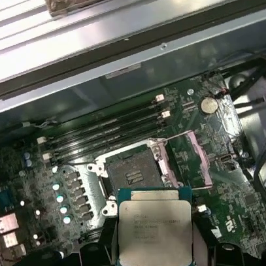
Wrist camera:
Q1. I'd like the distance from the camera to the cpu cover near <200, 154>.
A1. About 31.1 centimeters

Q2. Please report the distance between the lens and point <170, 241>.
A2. About 15.1 centimeters

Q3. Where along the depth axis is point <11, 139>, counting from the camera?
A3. About 30.7 centimeters

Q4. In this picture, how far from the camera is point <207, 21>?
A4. About 16.9 centimeters

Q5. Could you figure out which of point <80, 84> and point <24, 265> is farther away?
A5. Point <80, 84>

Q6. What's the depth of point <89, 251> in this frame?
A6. About 11.1 centimeters

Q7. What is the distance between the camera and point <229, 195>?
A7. About 30.8 centimeters

